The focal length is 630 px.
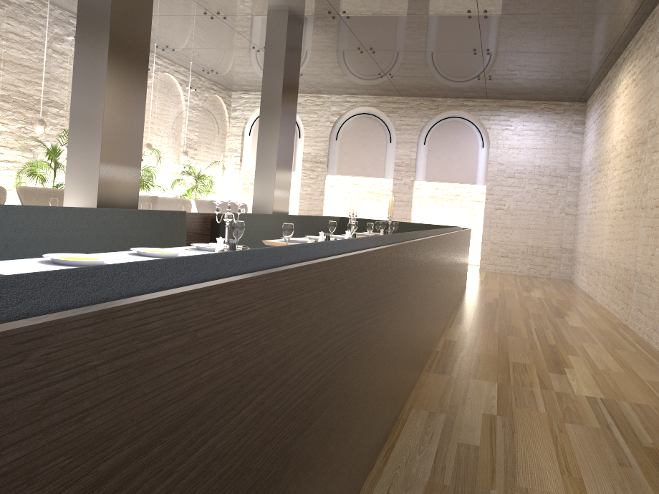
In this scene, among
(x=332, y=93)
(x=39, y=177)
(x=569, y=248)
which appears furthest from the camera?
(x=332, y=93)

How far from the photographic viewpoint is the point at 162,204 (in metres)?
11.2

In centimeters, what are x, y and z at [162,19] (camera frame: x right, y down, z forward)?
(-261, -355, 977)

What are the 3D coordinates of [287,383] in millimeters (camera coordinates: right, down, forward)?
(-99, 321, 1508)

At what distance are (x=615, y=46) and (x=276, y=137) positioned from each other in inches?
205

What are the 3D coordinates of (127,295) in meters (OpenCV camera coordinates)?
(-0.33, 0.08, 1.02)

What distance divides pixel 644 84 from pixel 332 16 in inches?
166

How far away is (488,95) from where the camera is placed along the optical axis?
13.7 meters

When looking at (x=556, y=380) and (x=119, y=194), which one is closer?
(x=556, y=380)

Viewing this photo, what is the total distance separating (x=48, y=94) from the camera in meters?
9.38

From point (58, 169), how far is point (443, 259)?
5.92m

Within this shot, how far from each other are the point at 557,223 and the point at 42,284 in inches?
556

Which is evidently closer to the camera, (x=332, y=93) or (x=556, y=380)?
(x=556, y=380)

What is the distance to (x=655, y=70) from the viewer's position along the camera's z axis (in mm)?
7314

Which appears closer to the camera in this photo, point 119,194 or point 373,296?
point 373,296

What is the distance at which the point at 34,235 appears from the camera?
12.3 feet

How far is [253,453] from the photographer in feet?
4.36

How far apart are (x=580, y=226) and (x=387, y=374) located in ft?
36.6

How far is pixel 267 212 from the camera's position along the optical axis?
8960 mm

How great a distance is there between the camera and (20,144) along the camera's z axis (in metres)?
8.95

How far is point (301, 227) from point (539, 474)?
6.16 meters

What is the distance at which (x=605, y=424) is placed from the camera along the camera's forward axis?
12.3ft

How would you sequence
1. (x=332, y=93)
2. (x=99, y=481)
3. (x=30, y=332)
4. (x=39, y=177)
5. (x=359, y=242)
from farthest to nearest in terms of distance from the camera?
(x=332, y=93) > (x=39, y=177) > (x=359, y=242) > (x=99, y=481) > (x=30, y=332)
